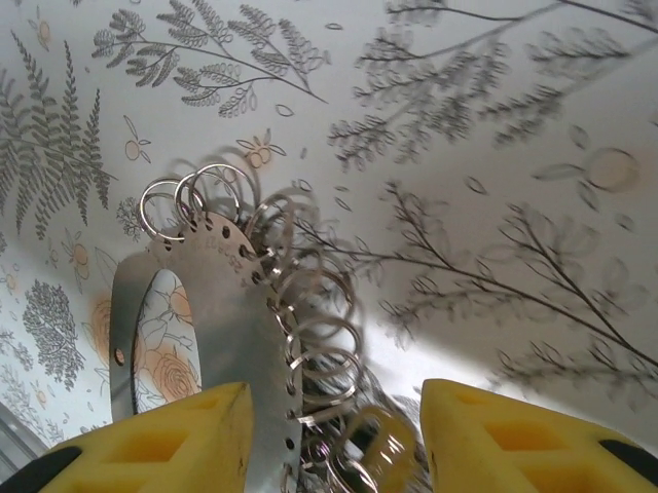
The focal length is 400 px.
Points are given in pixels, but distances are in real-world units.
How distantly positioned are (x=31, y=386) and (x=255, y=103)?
0.24 m

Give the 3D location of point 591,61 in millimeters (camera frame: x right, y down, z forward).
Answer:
(55, -39, 84)

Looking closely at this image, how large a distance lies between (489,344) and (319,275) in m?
0.05

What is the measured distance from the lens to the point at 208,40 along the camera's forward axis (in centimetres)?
13.2

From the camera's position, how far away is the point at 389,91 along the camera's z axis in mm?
106

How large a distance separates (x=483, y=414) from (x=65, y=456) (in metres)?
0.07

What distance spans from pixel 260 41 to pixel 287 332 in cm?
9.2

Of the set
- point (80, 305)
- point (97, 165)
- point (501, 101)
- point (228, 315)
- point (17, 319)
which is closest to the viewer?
point (501, 101)

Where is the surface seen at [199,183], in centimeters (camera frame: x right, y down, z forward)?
(-4.8, -2.3, 14.6)

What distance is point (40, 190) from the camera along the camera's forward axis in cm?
20.0

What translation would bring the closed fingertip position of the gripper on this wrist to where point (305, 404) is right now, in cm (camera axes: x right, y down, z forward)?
(-1.0, 1.6, 3.8)

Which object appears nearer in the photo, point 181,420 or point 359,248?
point 181,420

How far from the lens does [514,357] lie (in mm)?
103

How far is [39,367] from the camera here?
0.774ft

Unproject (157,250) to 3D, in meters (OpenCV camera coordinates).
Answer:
(-0.070, 0.002, 0.160)

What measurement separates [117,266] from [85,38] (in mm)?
95

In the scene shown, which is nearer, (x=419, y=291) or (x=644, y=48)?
(x=644, y=48)

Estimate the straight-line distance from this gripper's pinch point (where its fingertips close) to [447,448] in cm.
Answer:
2.8

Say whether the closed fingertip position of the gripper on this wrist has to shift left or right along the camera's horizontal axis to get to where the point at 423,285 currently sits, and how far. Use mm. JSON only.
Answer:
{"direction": "right", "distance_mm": 24}

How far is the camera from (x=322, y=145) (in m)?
0.12

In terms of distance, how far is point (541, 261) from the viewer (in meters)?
0.10

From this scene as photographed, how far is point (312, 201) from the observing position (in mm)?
124

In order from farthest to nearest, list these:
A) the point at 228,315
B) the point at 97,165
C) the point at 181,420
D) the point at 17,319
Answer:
the point at 17,319 > the point at 97,165 > the point at 228,315 > the point at 181,420

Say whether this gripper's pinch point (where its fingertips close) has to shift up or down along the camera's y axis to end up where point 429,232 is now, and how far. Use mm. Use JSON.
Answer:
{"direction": "up", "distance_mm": 39}

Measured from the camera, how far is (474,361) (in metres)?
0.11

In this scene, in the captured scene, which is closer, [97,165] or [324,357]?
[324,357]
